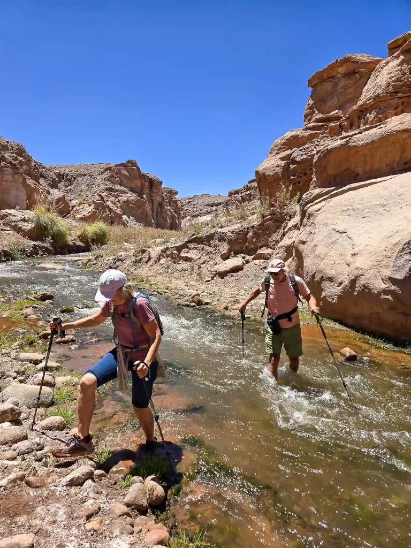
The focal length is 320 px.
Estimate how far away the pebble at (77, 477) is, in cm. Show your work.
Edges: (63, 486), (90, 466)
Real size ≈ 27.6 cm
Size in the image = √((90 - 63)² + (486 - 466)²) = 34 px
Depth = focal length × real size / size in the image = 320 × 27.6 / 34 = 259.8 cm
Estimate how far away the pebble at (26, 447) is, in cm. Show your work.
Edges: (13, 450), (43, 442)
Real size ≈ 28.1 cm
Size in the image = √((43 - 13)² + (450 - 442)²) = 31 px
Depth = focal length × real size / size in the image = 320 × 28.1 / 31 = 290.1 cm
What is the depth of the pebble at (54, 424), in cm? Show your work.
Edges: (38, 424), (66, 425)
Real size ≈ 29.6 cm
Size in the image = √((66 - 38)² + (425 - 424)²) = 28 px
Depth = focal length × real size / size in the image = 320 × 29.6 / 28 = 338.3 cm
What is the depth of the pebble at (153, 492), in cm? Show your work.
Edges: (152, 475), (158, 505)
Real size ≈ 24.7 cm
Size in the image = √((158 - 152)² + (505 - 475)²) = 31 px
Depth = focal length × real size / size in the image = 320 × 24.7 / 31 = 255.0 cm
